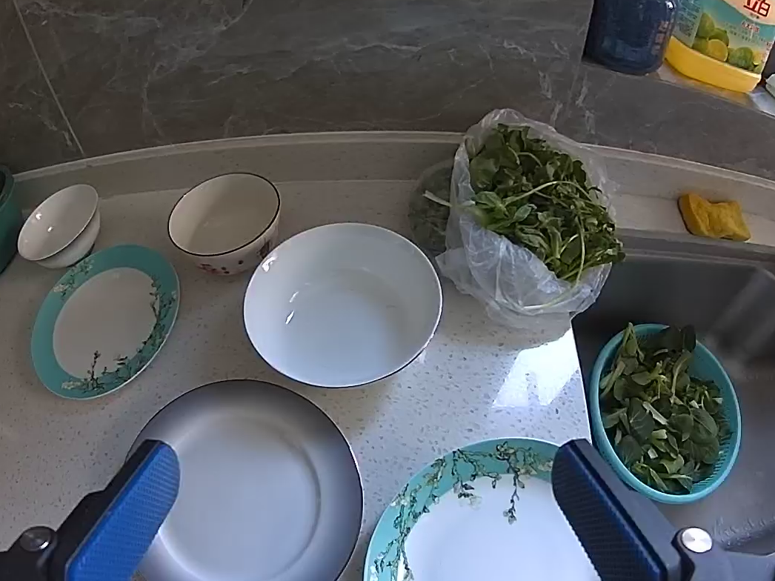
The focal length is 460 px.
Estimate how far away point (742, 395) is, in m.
0.570
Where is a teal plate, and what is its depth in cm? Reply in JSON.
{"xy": [109, 312], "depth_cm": 42.8}
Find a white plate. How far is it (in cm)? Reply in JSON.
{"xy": [261, 526], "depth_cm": 31.2}
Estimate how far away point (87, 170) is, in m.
0.496
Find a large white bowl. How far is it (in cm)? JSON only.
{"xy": [344, 302], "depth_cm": 41.8}
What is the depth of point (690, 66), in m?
0.367
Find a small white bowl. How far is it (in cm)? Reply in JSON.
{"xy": [59, 232], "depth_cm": 46.7}
